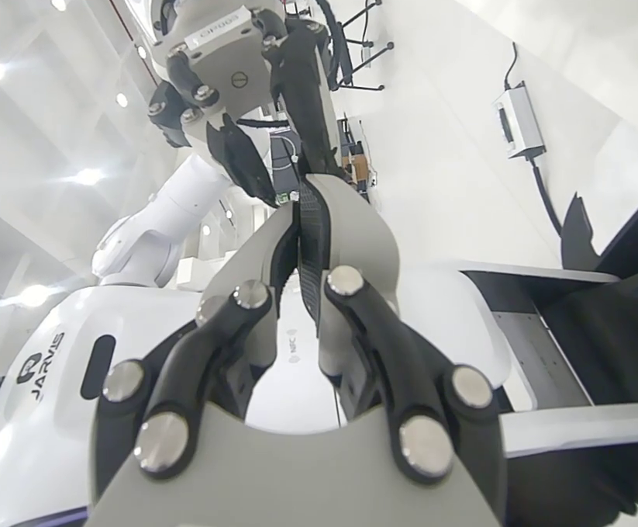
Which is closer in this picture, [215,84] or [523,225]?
[215,84]

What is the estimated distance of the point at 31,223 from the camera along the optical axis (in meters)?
4.111

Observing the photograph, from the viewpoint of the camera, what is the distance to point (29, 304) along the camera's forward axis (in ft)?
14.180

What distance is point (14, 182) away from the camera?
388.8 centimetres

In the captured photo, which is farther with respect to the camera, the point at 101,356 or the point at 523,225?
the point at 523,225

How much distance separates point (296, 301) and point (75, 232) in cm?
545.0

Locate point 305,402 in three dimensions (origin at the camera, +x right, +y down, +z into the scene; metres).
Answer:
(-0.018, 0.146, 0.417)

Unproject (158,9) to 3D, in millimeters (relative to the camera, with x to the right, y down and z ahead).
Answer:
(-96, -151, 174)

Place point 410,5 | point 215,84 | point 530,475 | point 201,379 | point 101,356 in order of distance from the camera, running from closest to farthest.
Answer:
point 201,379
point 215,84
point 101,356
point 530,475
point 410,5

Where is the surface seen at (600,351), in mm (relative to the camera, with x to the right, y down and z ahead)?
(450, 130, 628)

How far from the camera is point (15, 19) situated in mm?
3674

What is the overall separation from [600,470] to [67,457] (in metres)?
0.959

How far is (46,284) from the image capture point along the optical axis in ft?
14.769

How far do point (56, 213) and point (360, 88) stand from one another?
4311 millimetres

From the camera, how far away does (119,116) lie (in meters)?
5.156

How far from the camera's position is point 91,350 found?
425 mm

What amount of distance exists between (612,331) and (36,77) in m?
6.004

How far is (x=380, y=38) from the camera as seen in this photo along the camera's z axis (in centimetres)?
282.0

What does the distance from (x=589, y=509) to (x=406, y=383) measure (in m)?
1.030

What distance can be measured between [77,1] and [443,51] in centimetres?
574.5

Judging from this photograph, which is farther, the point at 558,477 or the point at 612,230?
the point at 558,477

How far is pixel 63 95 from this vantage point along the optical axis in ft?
14.184

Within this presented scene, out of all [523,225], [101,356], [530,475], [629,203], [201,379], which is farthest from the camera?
[523,225]
